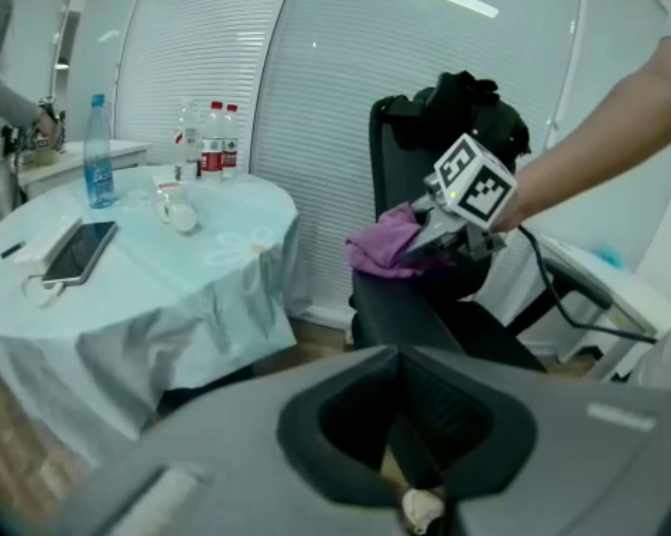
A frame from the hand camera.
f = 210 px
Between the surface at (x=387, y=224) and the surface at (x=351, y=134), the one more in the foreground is the surface at (x=387, y=224).
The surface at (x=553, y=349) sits 99.4 cm from the camera.
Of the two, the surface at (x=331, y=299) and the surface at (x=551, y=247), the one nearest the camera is the surface at (x=551, y=247).
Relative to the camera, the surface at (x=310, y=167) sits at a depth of 75.5 cm.
